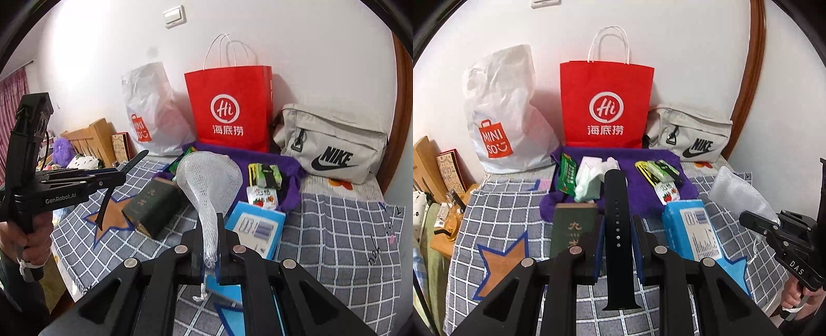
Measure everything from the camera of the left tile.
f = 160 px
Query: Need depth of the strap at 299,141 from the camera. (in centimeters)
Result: I'd estimate 37.2 centimeters.
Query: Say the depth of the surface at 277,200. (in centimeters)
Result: It's roughly 31.6 centimeters from the lens.
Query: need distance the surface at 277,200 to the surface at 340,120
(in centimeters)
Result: I'd say 27.0 centimeters.
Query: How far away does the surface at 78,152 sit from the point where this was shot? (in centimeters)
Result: Approximately 137.9 centimeters.
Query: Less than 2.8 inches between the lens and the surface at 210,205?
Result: No
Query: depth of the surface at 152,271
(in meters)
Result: About 0.060 meters.
